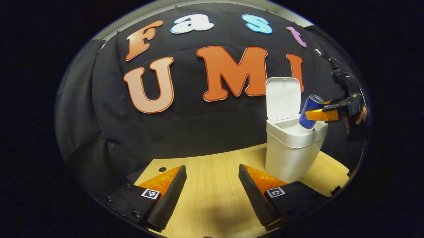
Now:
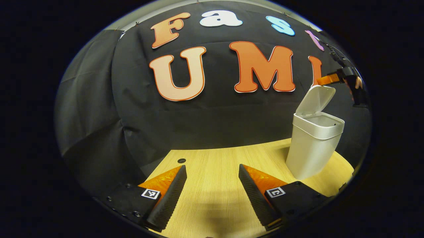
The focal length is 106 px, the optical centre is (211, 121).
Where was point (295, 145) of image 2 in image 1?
[271, 152]
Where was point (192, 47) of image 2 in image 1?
[161, 57]
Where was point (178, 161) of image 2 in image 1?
[159, 170]
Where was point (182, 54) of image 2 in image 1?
[151, 66]
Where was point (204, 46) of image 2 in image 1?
[172, 55]
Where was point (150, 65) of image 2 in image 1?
[124, 78]
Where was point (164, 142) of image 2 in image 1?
[144, 152]
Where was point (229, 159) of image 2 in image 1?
[207, 167]
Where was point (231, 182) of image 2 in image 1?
[208, 190]
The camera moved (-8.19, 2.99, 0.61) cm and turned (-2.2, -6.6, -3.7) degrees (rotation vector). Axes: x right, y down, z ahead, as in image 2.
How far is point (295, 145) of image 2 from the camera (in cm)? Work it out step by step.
In image 1: (271, 152)
Lens distortion: too large to triangulate
Depth: about 33.4 cm
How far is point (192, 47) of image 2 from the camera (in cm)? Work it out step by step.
In image 1: (161, 57)
Lens distortion: too large to triangulate
Depth: about 39.1 cm
